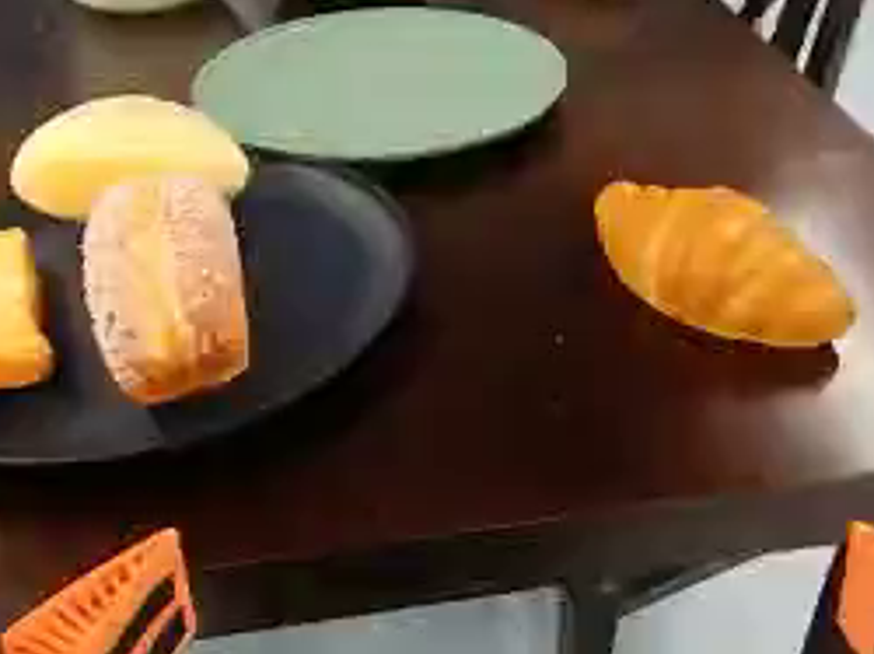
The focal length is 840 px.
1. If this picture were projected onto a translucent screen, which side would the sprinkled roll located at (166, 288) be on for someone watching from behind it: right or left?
right
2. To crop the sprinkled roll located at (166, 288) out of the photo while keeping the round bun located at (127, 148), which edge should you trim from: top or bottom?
bottom
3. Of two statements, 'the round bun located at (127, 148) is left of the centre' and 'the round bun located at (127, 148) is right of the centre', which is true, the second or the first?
the first
